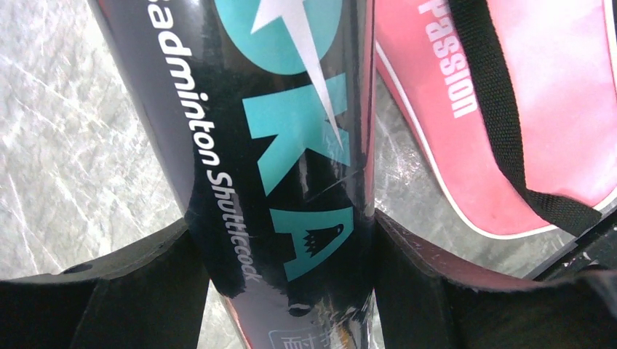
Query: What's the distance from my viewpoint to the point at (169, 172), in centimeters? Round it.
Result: 8
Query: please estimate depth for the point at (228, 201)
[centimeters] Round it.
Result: 8
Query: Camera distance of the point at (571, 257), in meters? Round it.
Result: 0.22
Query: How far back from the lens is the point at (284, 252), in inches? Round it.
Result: 3
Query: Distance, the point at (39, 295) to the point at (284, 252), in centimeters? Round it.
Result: 5
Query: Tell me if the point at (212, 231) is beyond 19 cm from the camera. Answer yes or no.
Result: No
